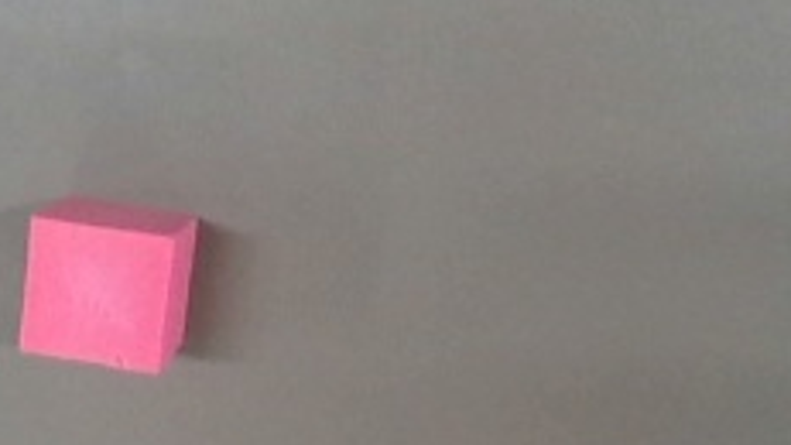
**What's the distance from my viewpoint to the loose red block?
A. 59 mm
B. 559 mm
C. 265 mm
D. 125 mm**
B.

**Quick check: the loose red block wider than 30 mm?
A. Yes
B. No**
A.

